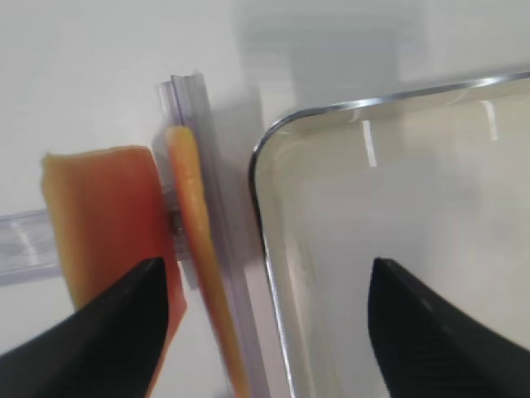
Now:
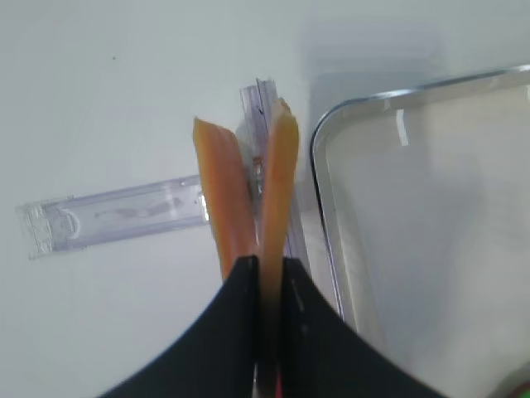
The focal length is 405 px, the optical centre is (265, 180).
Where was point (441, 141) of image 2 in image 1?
[419, 161]
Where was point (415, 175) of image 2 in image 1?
[385, 203]
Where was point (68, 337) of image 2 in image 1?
out of view
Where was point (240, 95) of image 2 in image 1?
[157, 93]
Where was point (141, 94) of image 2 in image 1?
[16, 89]
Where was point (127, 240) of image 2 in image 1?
[8, 284]
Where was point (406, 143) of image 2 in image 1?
[374, 164]
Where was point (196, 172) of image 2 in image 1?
hidden
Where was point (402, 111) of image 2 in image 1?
[368, 123]
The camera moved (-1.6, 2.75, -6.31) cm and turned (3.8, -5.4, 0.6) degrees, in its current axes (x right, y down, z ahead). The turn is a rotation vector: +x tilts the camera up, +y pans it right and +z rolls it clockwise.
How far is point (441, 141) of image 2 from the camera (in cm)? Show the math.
Match in image 1: (419, 161)
Lens distortion: small
Without the rotation = (419, 161) rotated by (-3.8, 5.4, -0.6) degrees = (464, 186)
Shift in y = 186 - 141 = 45 px
Pixels from centre = 186 - 180 = 6 px
Depth = (focal length * move down - pixels from centre * move ahead) / shift = (405 * 2.75 - 6 * (-6.31)) / 45 = (1113.75 - (-37.86)) / 45 = 1151.61 / 45 = 25.6 cm
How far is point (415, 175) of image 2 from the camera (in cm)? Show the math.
Match in image 1: (385, 203)
Lens distortion: small
Without the rotation = (385, 203) rotated by (-3.8, 5.4, -0.6) degrees = (429, 230)
Shift in y = 230 - 175 = 55 px
Pixels from centre = 230 - 180 = 50 px
Depth = (focal length * move down - pixels from centre * move ahead) / shift = (405 * 2.75 - 50 * (-6.31)) / 55 = (1113.75 - (-315.5)) / 55 = 1429.25 / 55 = 26.0 cm
